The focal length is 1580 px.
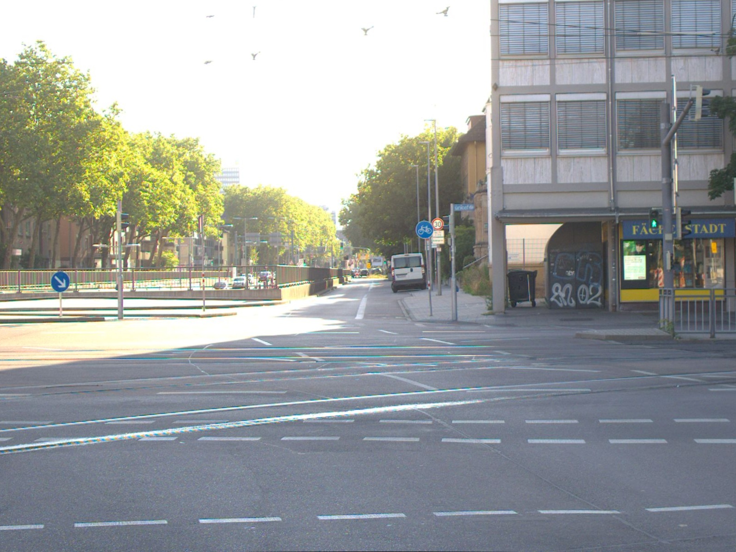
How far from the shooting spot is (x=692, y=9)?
161ft

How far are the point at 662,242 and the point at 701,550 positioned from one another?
46.2m

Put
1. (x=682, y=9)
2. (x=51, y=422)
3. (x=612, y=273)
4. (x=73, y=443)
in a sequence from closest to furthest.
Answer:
1. (x=73, y=443)
2. (x=51, y=422)
3. (x=682, y=9)
4. (x=612, y=273)

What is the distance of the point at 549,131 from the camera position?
1947 inches

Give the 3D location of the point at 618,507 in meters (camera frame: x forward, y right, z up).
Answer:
(10.04, 1.60, -1.46)

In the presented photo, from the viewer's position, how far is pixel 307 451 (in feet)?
42.4

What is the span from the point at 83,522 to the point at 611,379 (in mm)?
12055

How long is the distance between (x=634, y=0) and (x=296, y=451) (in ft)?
127

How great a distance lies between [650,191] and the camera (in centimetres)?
4929

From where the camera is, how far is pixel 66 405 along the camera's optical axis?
17.7 metres

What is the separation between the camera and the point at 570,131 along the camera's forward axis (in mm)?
49432

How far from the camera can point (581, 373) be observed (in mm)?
21382

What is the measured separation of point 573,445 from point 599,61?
37.4m

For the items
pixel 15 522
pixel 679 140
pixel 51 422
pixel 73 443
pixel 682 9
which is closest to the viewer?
pixel 15 522

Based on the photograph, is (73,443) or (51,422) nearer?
(73,443)

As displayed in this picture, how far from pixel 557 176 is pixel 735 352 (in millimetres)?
23189

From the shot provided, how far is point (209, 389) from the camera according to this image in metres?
19.6

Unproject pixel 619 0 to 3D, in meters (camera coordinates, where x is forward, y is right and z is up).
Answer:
(49.22, 7.87, 8.55)

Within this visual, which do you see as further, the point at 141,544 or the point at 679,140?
the point at 679,140

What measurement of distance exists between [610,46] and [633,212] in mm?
5537

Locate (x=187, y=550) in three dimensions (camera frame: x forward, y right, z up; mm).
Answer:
(8453, -965, -1464)

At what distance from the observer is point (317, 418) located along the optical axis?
1552 cm

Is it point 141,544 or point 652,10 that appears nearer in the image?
point 141,544
